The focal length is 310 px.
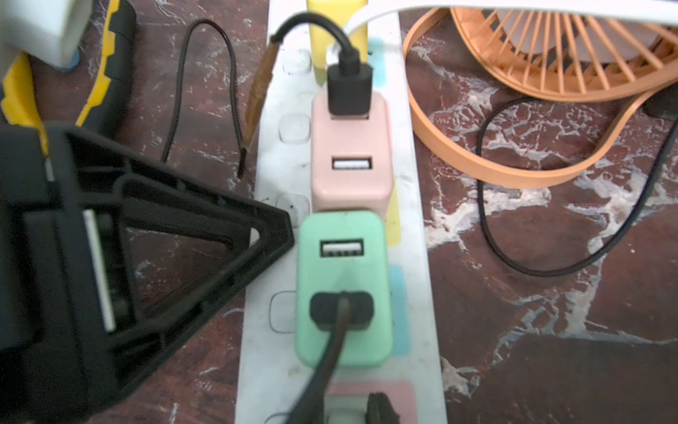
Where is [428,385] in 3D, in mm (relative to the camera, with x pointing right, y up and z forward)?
(34, -61, 113)

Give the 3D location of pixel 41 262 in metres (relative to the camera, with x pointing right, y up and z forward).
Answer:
(-0.063, -0.010, 0.066)

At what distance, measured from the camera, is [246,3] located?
24.3 centimetres

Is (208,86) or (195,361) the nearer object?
(195,361)

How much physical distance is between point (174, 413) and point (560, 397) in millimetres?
176

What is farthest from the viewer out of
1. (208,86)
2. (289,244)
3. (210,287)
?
(208,86)

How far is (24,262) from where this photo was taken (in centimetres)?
6.4

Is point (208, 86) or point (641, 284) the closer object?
point (641, 284)

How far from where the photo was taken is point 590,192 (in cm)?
18.0

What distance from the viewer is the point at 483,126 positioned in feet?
0.635

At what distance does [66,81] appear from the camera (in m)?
0.212

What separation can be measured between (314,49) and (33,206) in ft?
0.410

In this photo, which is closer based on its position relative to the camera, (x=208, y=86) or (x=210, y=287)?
(x=210, y=287)

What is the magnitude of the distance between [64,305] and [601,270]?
22.1cm

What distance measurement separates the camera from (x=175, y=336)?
8.7cm

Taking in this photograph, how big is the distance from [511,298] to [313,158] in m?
0.126

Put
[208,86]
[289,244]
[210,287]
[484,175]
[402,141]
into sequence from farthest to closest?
[208,86] → [484,175] → [402,141] → [289,244] → [210,287]

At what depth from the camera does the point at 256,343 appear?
4.76 inches

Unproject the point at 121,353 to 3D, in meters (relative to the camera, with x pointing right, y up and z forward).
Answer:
(-0.053, -0.032, 0.075)

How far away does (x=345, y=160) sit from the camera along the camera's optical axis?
3.94 inches

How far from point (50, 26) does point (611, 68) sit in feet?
0.748

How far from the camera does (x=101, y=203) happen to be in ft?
0.258
